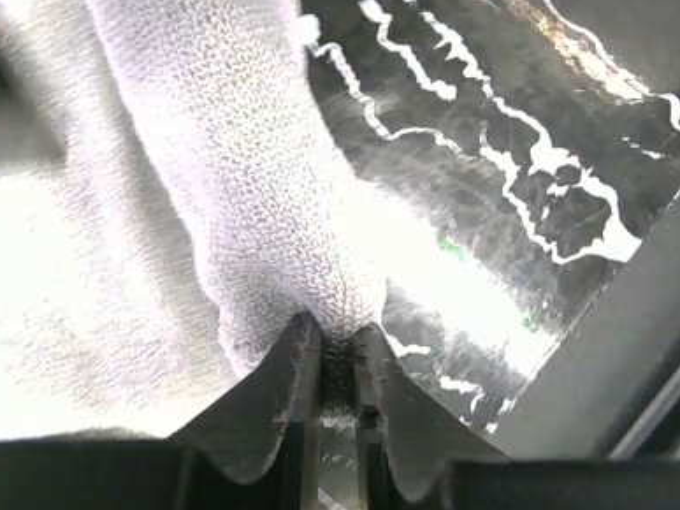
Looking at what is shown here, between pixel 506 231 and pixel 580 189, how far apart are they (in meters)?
0.022

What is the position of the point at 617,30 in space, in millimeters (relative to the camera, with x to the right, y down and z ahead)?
(71, -58, 174)

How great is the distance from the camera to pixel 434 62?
17.1 cm

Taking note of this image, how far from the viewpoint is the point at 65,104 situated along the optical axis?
0.161m

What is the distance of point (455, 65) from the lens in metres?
0.172

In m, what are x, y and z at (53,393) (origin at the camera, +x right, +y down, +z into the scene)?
(-0.068, 0.033, 0.163)

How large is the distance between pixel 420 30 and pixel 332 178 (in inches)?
2.23

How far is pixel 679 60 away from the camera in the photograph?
0.176m

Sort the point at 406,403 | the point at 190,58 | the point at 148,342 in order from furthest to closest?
1. the point at 148,342
2. the point at 190,58
3. the point at 406,403

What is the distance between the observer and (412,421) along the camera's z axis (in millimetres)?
90

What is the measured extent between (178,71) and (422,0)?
7.2 cm

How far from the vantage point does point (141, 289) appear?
6.49 inches

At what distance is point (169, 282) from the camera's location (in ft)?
0.539

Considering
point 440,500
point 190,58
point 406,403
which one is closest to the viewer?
point 440,500

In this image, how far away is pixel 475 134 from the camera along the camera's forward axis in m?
0.174

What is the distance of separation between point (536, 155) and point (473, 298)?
40mm

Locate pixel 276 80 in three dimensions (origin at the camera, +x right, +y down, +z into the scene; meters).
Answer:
(-0.012, -0.034, 0.132)

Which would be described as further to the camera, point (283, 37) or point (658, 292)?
point (658, 292)

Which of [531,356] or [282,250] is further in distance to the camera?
[531,356]

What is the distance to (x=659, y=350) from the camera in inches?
7.30

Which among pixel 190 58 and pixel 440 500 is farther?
pixel 190 58

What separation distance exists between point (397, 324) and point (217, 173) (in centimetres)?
6.7

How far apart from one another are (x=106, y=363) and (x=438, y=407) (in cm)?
9.8
